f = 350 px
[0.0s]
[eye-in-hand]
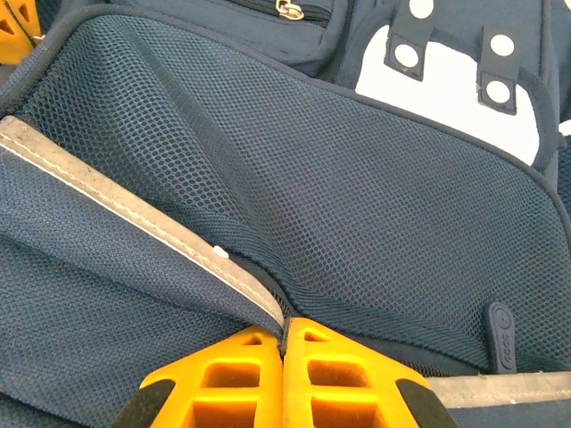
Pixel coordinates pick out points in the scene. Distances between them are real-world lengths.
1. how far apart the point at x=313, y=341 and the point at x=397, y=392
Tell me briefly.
Best guess: 2.5 cm.
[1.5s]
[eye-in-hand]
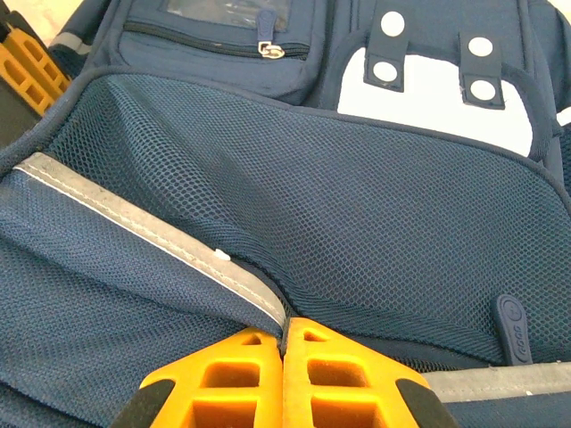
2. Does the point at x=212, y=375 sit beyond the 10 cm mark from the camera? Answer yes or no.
No
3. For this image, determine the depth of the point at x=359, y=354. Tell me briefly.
Looks like 7.2 cm.
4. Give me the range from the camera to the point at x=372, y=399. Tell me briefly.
Somewhere near 5.9 cm.
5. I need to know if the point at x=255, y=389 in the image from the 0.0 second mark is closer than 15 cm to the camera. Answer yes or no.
Yes
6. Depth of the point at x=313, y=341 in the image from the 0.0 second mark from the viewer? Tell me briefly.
Estimated at 8.0 cm.
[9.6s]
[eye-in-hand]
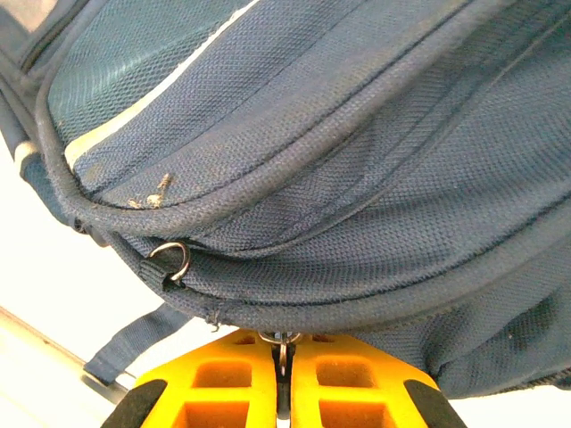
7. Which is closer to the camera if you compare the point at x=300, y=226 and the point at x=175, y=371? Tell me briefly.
the point at x=175, y=371
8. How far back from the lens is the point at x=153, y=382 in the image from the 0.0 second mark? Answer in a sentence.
It's 6.2 cm away.
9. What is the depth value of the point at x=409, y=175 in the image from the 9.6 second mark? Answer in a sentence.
It's 8.8 cm away.
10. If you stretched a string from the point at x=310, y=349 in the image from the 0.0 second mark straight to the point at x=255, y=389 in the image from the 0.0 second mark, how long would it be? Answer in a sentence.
That's roughly 1.7 cm.
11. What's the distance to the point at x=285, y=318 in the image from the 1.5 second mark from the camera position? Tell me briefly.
About 8.9 cm from the camera.
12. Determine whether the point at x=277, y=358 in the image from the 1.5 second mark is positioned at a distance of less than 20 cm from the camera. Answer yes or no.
Yes
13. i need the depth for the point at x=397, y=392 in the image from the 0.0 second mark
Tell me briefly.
Looks like 5.9 cm.
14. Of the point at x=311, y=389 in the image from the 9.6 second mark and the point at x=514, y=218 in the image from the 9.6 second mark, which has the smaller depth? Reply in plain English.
Going with the point at x=311, y=389 in the image from the 9.6 second mark.
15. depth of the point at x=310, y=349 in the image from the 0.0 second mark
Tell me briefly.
Somewhere near 7.4 cm.
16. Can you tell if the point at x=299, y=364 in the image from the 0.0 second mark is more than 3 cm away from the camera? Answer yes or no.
Yes
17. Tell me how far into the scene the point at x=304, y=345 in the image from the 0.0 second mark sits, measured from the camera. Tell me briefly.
About 7.5 cm.
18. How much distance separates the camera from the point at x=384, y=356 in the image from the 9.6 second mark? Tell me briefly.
About 7.2 cm.
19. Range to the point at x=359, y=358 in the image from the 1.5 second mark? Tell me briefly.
Depth: 7.1 cm.
